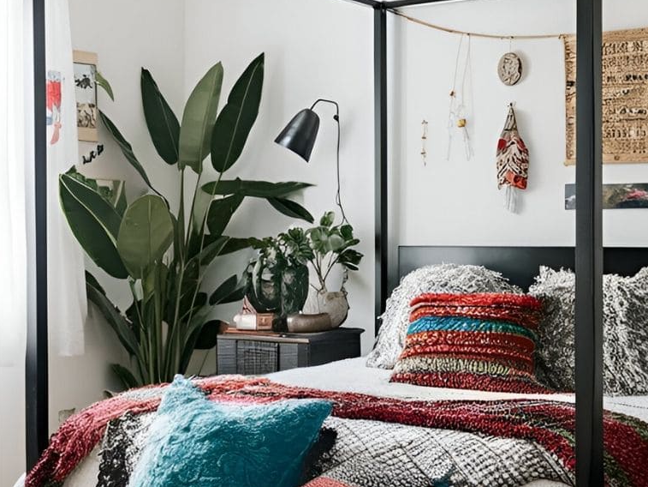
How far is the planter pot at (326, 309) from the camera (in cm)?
509.0
